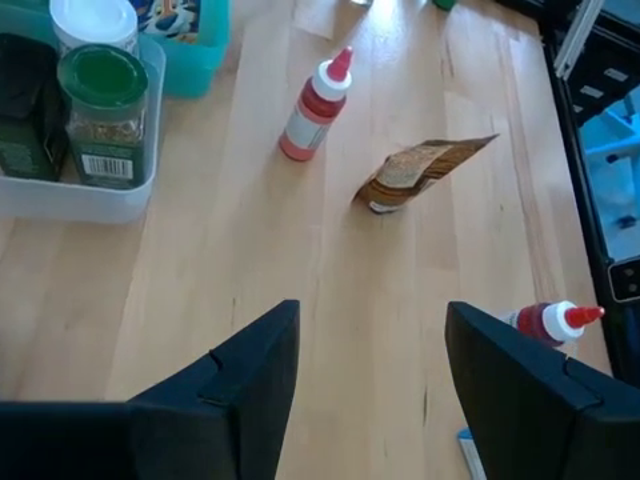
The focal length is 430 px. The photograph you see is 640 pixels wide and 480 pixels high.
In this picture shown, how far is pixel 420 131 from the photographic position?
46.8 cm

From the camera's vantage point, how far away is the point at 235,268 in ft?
1.108

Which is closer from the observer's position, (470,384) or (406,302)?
(470,384)

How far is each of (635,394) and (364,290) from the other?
31.1cm

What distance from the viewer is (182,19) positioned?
351 millimetres

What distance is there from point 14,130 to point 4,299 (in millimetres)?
108

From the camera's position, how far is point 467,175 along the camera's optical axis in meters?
0.468

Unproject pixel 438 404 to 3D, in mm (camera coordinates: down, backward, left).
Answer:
(137, -354, -98)

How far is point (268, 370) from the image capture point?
0.246 ft

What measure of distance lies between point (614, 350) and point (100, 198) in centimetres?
50.8

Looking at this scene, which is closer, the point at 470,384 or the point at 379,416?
the point at 470,384

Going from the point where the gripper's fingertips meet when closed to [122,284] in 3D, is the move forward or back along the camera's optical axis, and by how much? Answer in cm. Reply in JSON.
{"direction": "forward", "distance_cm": 19.6}

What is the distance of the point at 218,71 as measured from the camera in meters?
0.403

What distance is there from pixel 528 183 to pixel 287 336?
1.612 feet

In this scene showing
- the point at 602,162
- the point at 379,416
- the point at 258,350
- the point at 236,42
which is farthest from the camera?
the point at 602,162

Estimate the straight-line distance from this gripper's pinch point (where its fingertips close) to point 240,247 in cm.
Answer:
25.0

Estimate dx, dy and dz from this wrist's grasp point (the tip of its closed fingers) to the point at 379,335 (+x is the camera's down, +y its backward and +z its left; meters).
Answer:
(0.060, -0.250, -0.037)

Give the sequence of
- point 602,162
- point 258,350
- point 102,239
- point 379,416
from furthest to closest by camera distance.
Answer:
point 602,162, point 379,416, point 102,239, point 258,350

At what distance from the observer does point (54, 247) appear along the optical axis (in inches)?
11.77

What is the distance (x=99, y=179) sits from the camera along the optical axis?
29.7 cm

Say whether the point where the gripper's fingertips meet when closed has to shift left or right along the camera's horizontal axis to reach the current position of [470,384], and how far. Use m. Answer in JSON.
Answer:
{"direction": "right", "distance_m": 0.018}

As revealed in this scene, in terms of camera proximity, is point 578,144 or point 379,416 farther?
point 578,144

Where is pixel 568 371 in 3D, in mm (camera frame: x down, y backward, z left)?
(21, -67, -40)

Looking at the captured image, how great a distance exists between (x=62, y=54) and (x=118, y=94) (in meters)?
0.053

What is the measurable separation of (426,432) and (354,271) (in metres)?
0.143

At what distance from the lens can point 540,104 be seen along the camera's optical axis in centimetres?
56.9

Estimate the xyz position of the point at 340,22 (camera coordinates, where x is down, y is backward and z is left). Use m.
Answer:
(-0.247, -0.488, -0.024)
